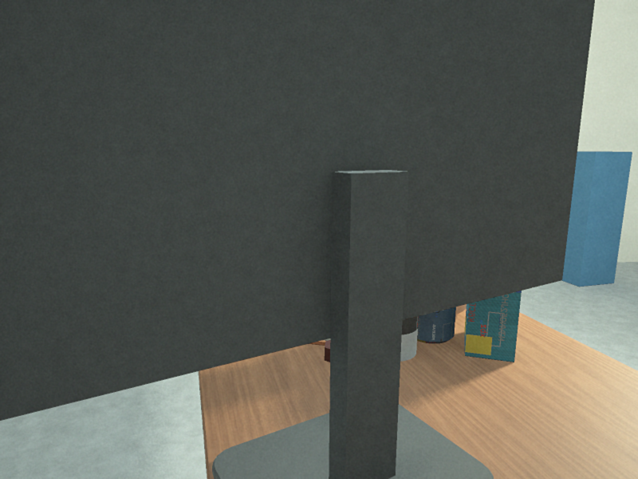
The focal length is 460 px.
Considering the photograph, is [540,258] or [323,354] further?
[323,354]

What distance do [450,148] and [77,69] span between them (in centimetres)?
29.9

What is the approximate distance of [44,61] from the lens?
0.246m

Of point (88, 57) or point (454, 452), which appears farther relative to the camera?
point (454, 452)

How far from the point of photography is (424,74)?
1.260 ft

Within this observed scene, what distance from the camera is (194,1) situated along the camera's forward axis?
0.280 meters

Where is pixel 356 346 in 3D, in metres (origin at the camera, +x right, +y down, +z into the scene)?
(0.030, 0.084, 0.362)

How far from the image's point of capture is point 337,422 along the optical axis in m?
0.382

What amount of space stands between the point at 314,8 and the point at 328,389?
1.421ft

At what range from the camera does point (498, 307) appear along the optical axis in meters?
0.643

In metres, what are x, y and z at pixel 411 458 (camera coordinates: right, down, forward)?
(0.088, 0.207, 0.436)

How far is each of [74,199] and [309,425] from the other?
1.107ft

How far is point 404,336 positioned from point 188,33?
19.36 inches

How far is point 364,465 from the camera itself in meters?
0.390

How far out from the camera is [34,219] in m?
0.257

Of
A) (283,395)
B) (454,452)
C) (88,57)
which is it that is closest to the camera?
(88,57)

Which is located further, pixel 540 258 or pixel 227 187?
pixel 540 258

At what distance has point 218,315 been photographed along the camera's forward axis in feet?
1.066

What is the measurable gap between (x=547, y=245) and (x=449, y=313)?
218 millimetres

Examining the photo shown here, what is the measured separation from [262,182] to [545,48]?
0.333 meters

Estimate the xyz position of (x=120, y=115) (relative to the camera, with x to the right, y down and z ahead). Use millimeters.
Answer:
(-117, -73, 270)

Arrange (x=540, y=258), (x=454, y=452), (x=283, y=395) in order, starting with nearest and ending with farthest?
(x=454, y=452), (x=540, y=258), (x=283, y=395)

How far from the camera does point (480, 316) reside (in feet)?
2.142
